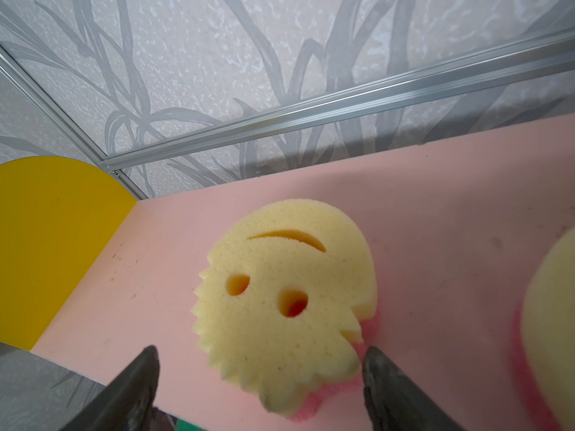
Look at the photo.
Cam-frame TCP up/down to face the round smiley sponge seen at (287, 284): up
L/R of the round smiley sponge w.r.t. gripper: right
